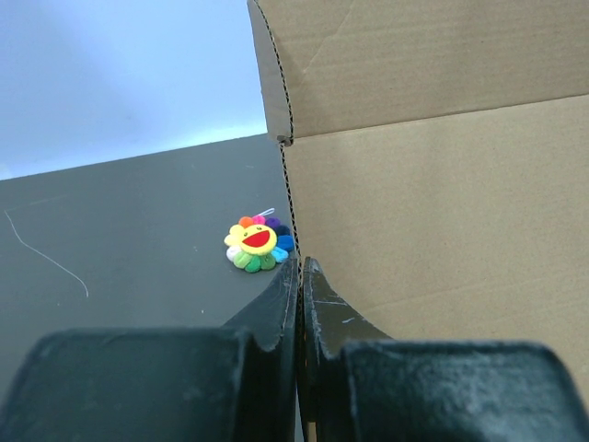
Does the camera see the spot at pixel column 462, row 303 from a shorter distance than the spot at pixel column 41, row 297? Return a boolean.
True
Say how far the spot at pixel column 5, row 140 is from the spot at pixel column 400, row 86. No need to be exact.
61cm
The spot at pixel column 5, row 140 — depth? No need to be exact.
53cm
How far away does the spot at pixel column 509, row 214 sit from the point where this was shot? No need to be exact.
18cm
